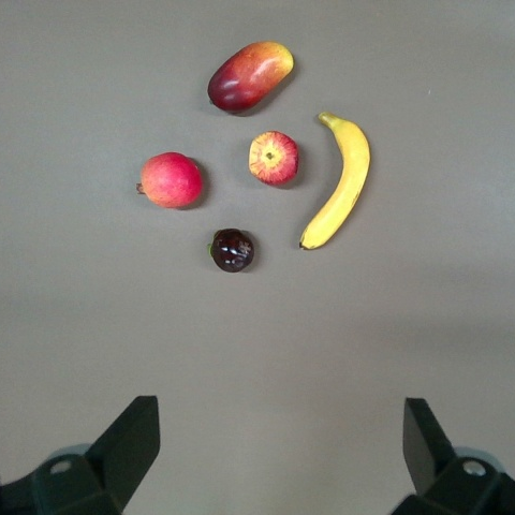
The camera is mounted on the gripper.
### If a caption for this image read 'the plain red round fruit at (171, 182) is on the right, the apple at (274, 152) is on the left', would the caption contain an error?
yes

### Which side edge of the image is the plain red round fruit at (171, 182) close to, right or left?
left

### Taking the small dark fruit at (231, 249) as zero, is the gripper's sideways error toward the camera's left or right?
right

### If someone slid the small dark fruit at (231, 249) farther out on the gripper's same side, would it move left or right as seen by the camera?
left

